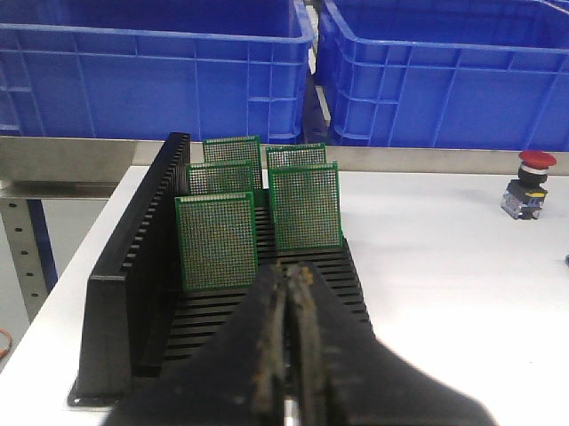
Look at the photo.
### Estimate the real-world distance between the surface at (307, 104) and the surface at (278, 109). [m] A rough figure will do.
0.15

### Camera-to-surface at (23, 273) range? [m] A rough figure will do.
0.81

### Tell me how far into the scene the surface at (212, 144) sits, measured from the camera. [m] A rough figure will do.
0.45

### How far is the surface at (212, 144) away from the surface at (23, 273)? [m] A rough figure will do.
0.58

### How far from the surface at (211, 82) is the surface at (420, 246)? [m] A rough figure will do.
0.32

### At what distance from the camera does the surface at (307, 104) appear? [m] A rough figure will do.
0.72

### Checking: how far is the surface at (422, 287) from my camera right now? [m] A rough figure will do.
0.40

